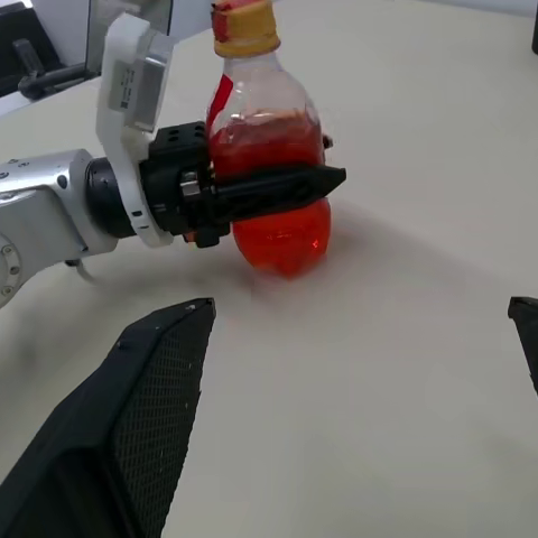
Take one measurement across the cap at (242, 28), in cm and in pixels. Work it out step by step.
Actual size ≈ 3.2 cm
Opposite edges: (213, 28), (276, 28)
Size in the image = 276 − 213 = 63 px
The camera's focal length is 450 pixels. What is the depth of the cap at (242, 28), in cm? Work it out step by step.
Depth = focal length × actual size / size in the image = 450 × 3.2 / 63 = 22.9 cm
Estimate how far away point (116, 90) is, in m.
0.21
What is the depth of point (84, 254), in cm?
26.8
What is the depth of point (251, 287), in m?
0.30
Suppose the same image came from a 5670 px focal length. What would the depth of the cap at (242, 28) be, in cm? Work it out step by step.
Depth = focal length × actual size / size in the image = 5670 × 3.2 / 63 = 288.0 cm
